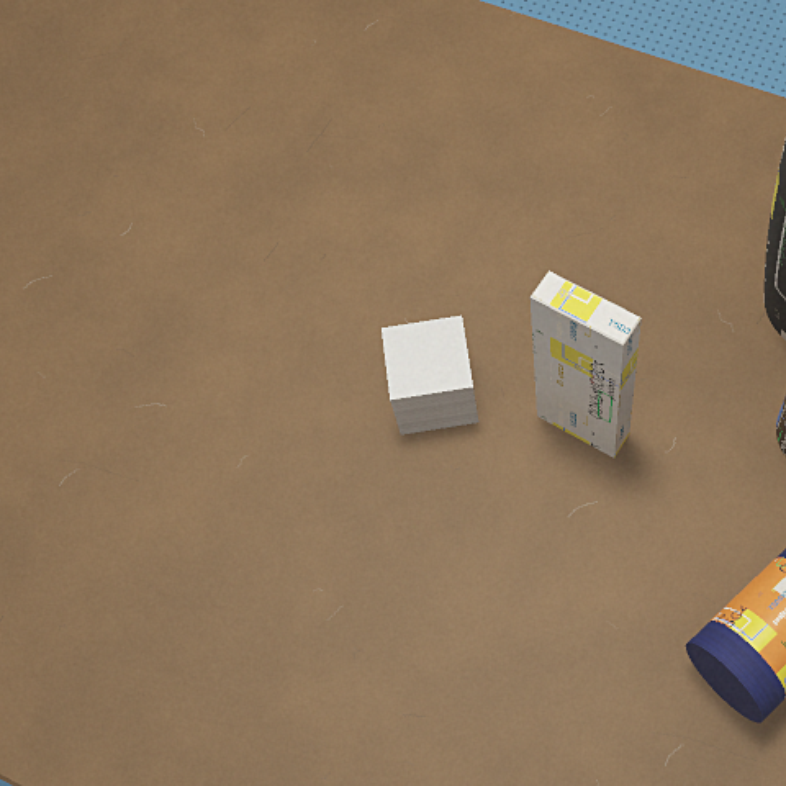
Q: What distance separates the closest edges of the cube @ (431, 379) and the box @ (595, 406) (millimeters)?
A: 31 millimetres
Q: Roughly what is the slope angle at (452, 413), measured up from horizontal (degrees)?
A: 90 degrees
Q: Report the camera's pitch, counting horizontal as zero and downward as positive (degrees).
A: 62 degrees
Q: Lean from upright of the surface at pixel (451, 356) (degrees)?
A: 90 degrees
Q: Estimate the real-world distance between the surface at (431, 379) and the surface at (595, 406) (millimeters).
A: 84 millimetres
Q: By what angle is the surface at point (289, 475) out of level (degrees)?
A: 0 degrees
